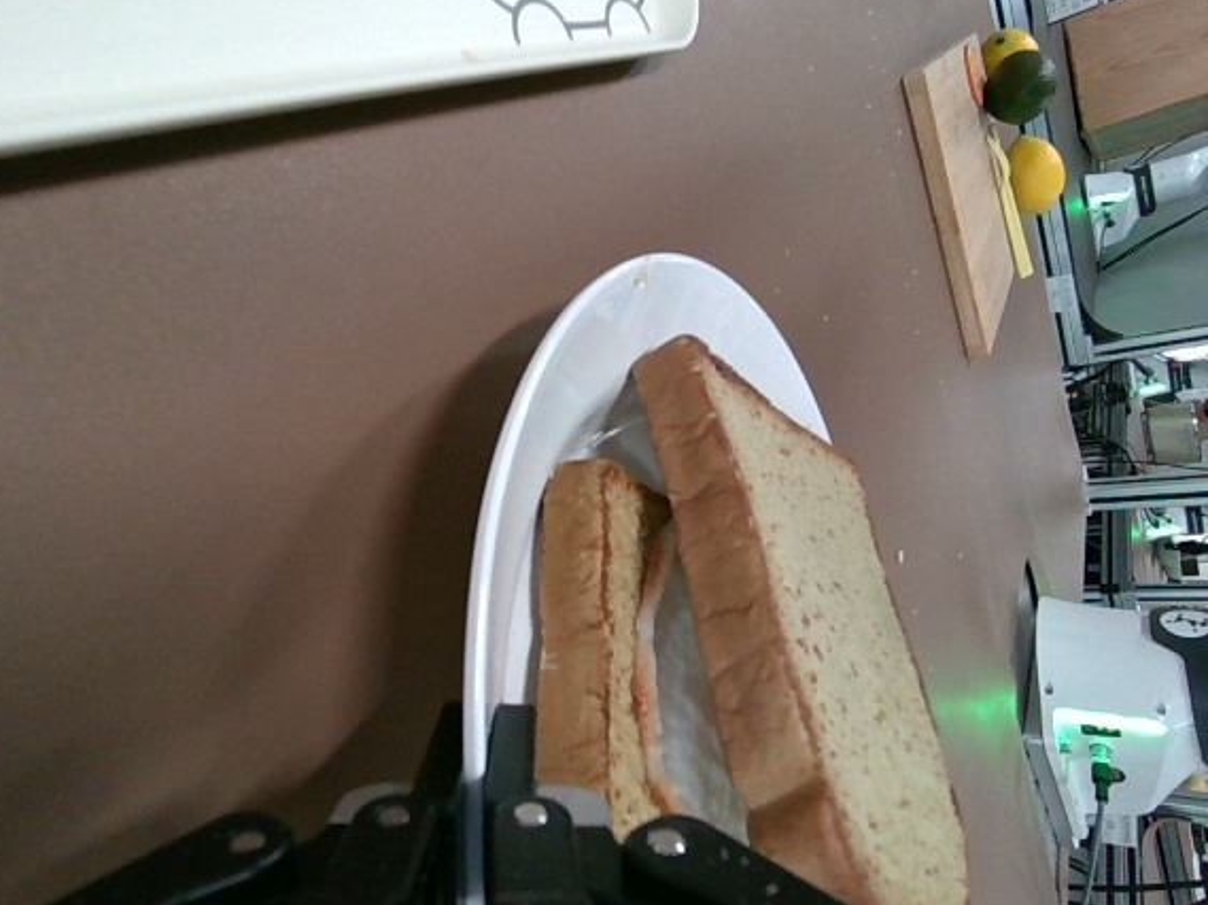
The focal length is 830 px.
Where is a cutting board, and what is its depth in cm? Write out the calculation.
Location: (950, 124)
Edge pixels: (939, 57), (989, 352)
Span in the image = sqrt((989 - 939)**2 + (352 - 57)**2) = 299 px
Actual span ~ 25.3 cm
Depth = focal length * actual span / span in the image = 830 * 25.3 / 299 = 70.2 cm
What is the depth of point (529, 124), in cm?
23.4
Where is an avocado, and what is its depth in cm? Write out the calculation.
Location: (1022, 86)
Edge pixels: (997, 70), (1043, 103)
Span in the image = sqrt((1043 - 997)**2 + (103 - 70)**2) = 57 px
Actual span ~ 5.8 cm
Depth = focal length * actual span / span in the image = 830 * 5.8 / 57 = 84.5 cm
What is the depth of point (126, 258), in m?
0.138
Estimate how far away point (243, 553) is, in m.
0.148
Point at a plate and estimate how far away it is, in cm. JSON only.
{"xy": [659, 298], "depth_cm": 21.3}
